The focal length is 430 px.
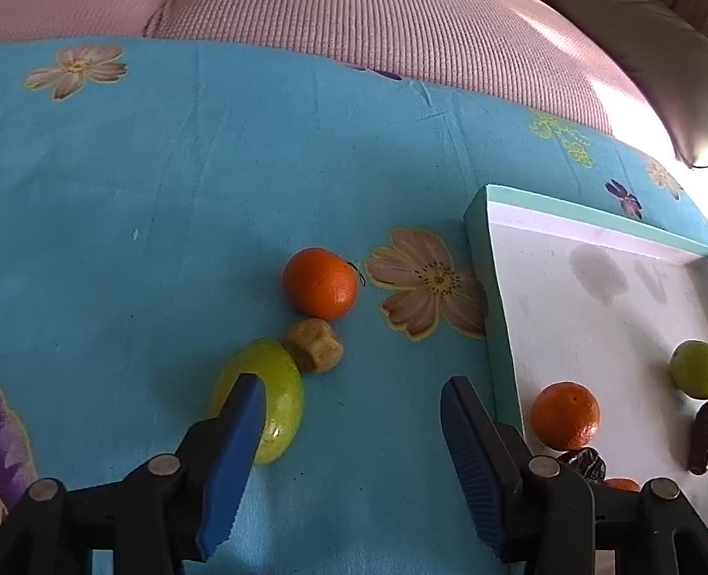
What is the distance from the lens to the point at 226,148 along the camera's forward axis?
0.24 m

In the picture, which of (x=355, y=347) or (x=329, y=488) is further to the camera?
(x=355, y=347)

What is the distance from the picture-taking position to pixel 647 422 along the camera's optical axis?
0.22m

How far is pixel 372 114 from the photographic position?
29.7 centimetres

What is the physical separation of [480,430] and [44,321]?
0.19 m

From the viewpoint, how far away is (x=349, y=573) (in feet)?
0.48

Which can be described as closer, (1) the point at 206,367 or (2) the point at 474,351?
(1) the point at 206,367

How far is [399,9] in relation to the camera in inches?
16.18

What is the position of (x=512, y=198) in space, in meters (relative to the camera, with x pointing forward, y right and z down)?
(0.247, 0.098, -0.055)

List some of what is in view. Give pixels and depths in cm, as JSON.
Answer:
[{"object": "blue cloth", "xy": [64, 282], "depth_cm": 17.6}, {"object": "brown nut", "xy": [316, 345], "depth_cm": 18.0}, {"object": "orange", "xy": [319, 284], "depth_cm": 18.6}]

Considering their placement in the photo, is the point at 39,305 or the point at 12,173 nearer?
the point at 39,305

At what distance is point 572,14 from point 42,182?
3.142 ft

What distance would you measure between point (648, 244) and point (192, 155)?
348 mm

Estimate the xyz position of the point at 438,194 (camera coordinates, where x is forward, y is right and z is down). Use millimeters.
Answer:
(273, 56, -61)

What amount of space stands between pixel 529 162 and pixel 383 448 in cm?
25.8

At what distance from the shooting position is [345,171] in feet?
0.86

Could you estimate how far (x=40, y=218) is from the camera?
0.19m

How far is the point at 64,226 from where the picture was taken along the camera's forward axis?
0.626 ft
